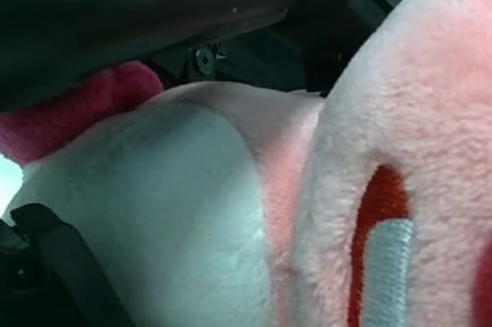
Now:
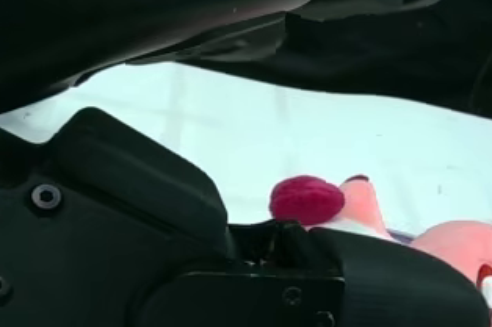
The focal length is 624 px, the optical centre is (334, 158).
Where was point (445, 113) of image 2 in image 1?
out of view
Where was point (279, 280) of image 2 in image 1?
on the gripper
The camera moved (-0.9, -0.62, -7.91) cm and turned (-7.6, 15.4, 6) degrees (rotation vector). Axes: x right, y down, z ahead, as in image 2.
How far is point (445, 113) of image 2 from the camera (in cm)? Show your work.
Same point in image 1: out of view, so can't triangulate
Depth ≈ 64.8 cm
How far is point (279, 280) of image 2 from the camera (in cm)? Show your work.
Same point in image 1: it moves with the camera, so can't triangulate
Depth ≈ 10.5 cm
